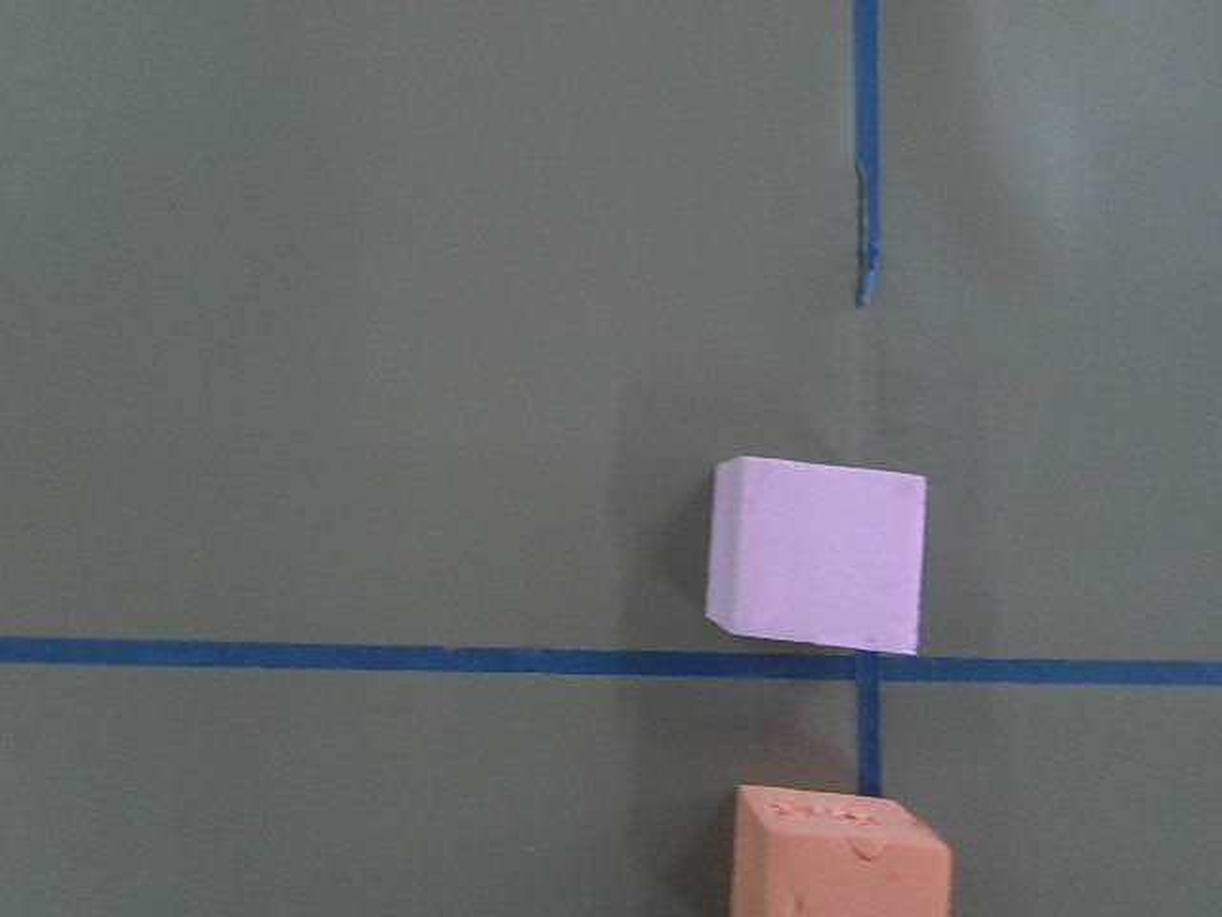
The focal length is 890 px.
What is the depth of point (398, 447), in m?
0.351
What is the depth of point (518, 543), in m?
0.350
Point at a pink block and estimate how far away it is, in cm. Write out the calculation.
Position in the image: (816, 543)
Endpoints: (711, 542), (921, 565)
Size in pixels = √((921 - 711)² + (565 - 542)²) = 211 px
True size ≈ 7.6 cm
Distance from the camera = focal length · true size / size in pixels = 890 · 7.6 / 211 = 32.1 cm
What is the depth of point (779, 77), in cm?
36.6
